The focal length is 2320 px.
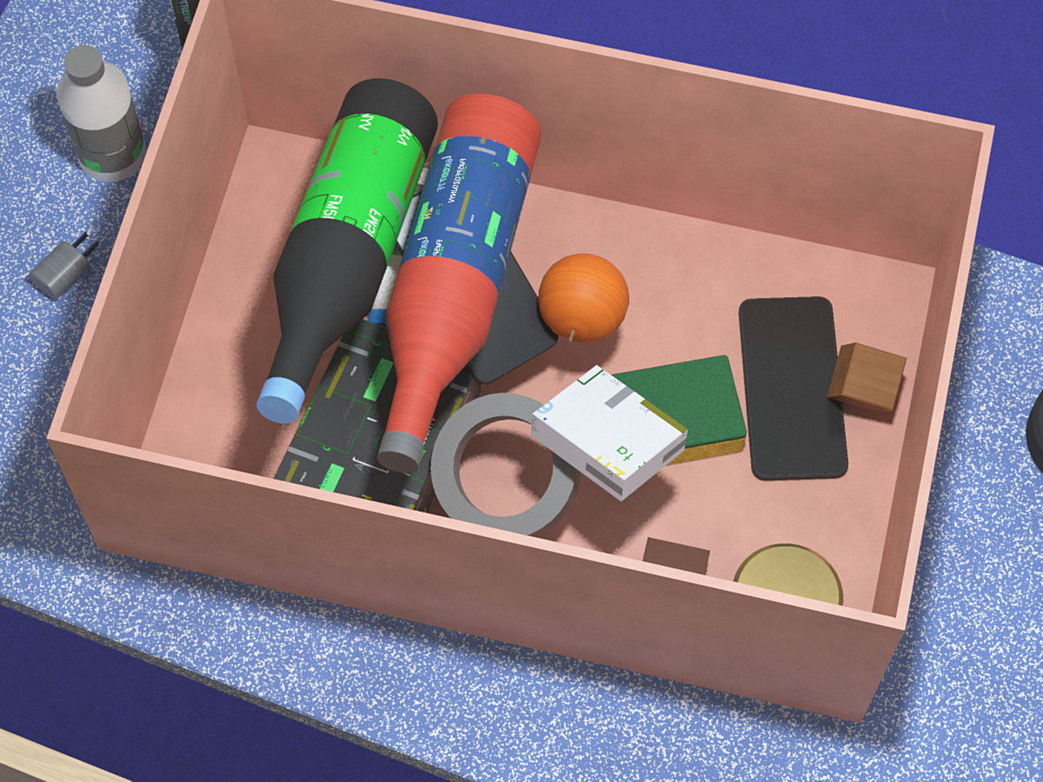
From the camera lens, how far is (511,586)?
1.656 metres

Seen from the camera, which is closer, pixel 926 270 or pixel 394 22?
pixel 394 22

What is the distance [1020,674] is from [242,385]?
64.9cm

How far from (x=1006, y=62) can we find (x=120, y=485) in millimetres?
1413

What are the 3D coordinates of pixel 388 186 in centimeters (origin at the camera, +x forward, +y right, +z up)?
(172.4, -9.8, 15.2)

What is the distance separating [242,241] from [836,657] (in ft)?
2.024

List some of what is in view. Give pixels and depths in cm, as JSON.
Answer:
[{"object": "block", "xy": [866, 377], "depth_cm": 180.9}]

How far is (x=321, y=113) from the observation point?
191.4 cm

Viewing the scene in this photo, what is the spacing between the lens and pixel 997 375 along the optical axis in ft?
6.132

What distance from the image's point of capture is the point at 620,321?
1.778 m

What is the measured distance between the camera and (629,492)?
5.530 ft

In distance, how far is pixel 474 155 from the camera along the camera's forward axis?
1725 millimetres

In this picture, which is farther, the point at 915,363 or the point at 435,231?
the point at 915,363

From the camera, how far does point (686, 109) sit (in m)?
1.776

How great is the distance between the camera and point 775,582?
1756 millimetres

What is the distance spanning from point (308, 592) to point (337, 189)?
0.312 metres

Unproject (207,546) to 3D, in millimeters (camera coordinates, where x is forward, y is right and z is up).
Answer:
(1738, -235, -117)

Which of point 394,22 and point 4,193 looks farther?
point 4,193
